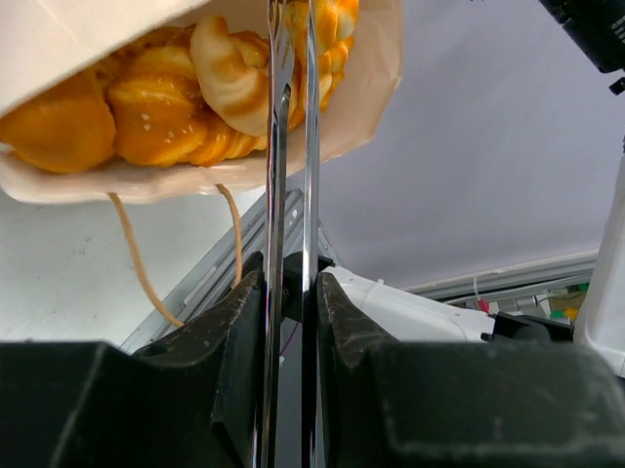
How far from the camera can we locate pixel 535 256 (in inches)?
25.90

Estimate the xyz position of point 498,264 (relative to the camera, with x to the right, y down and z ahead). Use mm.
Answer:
(351, 49, 691)

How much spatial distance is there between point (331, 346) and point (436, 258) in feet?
2.28

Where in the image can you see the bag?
(371, 108)

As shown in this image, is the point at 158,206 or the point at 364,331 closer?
the point at 364,331

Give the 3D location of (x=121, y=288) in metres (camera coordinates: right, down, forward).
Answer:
(-0.200, 0.055, 0.415)

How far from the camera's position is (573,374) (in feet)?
0.10

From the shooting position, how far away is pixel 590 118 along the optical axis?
20.57 inches

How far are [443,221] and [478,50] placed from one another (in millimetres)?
281

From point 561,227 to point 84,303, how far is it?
0.68 m

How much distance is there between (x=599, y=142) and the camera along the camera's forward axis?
53.5cm

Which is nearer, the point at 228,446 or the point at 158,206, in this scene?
the point at 228,446

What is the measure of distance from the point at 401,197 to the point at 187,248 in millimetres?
384

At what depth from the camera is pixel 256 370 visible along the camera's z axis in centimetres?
11.9

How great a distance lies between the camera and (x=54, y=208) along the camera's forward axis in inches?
14.97

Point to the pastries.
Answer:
(157, 108)

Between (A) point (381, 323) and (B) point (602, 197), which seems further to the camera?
(B) point (602, 197)

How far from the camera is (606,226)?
0.992 ft

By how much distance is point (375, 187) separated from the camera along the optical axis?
0.69 m
